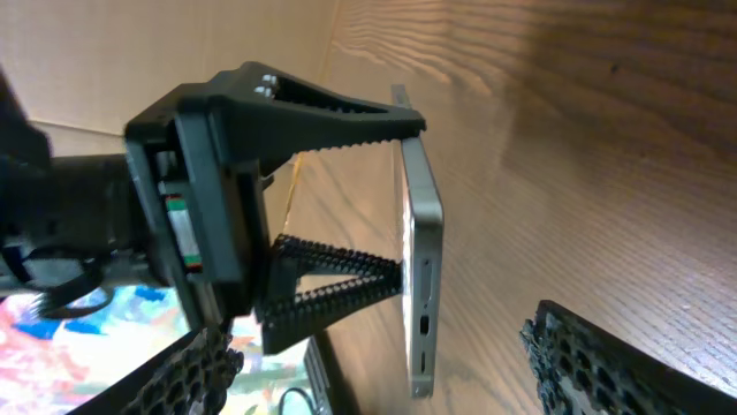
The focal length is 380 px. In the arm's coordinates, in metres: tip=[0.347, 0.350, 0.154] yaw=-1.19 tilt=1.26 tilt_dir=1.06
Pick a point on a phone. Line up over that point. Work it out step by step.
Phone: at (418, 197)
Spot straight below the gripper: (698, 354)
Offset right in the image: about 0.009 m (as if seen from straight overhead; perspective puts the point's pixel left of the landing spot)
Offset up in the image: about 0.039 m
Image right, in the arm's axes = (cos(yaw), sin(yaw)) = (cos(-1.19), sin(-1.19)) = (0.372, -0.928)
Image up, in the arm's axes = (-sin(yaw), cos(yaw)) = (0.928, 0.372)
Move = offset right * image right + offset up * image up = 0.009 * (0.372, -0.928) + 0.039 * (0.928, 0.372) = (0.040, 0.006) m
Goal = tip + move = (0.347, 0.350) + (0.040, 0.006) = (0.387, 0.356) m
Distance to move = sqrt(0.040^2 + 0.006^2) = 0.040 m
Lined up before the move (within 0.02 m)? 0.040 >= 0.02, so no
